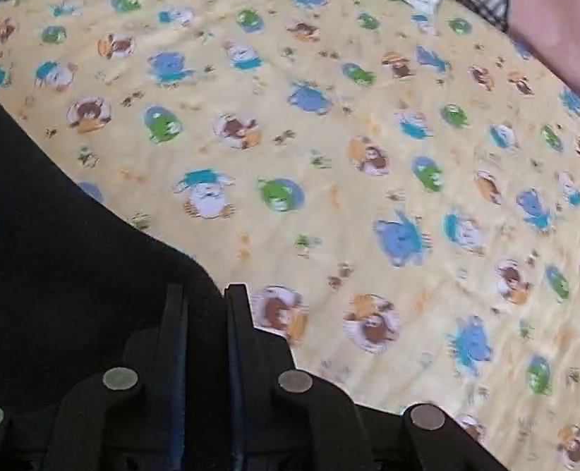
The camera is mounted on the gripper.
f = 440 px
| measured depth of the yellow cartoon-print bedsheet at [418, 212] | 10.8 in |
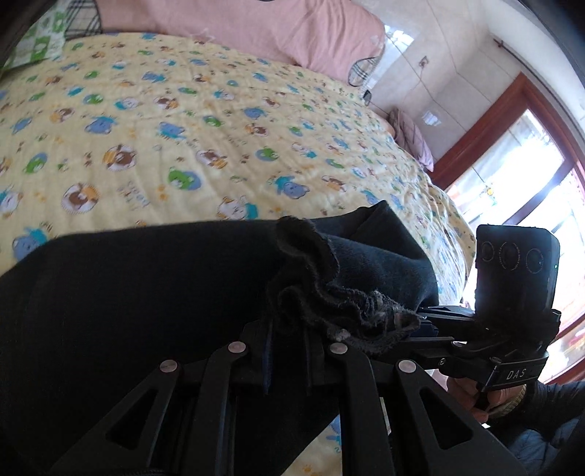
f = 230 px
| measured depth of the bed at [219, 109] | 9.9 in |
